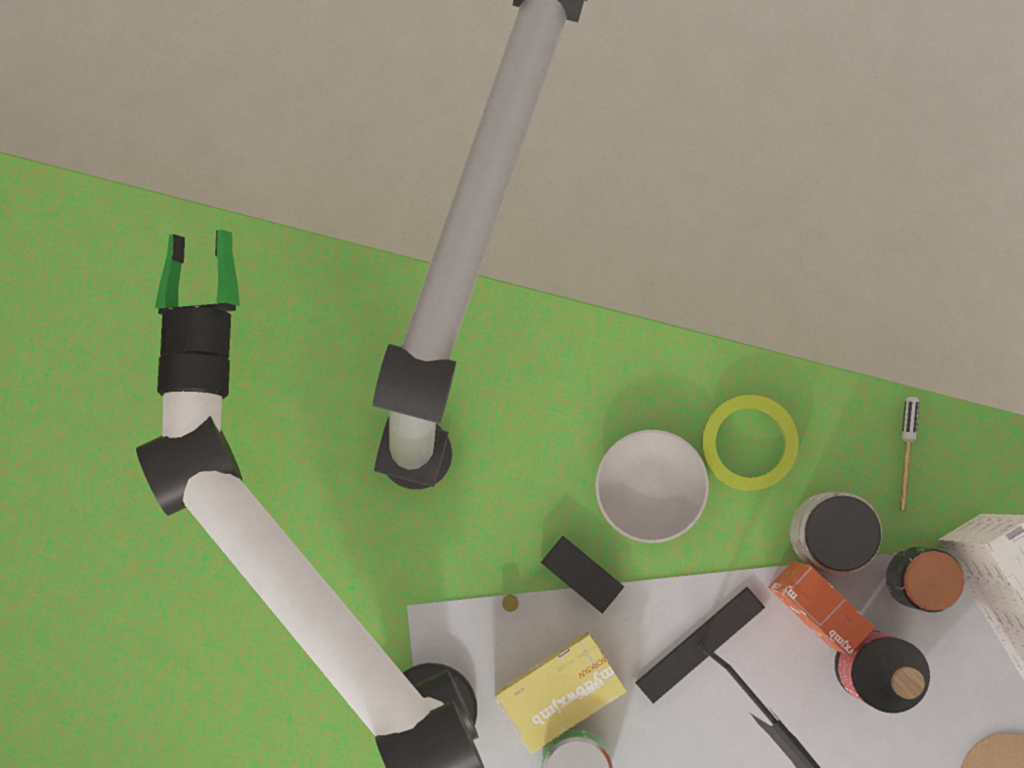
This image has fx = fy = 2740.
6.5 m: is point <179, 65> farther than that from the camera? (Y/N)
N
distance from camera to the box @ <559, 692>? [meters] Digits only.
2.89
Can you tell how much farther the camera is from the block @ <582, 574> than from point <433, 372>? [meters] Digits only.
0.45
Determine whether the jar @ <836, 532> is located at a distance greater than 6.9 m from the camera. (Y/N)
N
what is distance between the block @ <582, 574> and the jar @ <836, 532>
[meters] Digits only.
0.29
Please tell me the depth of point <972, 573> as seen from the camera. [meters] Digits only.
2.87
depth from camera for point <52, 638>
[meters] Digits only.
2.97
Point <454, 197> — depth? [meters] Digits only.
2.54
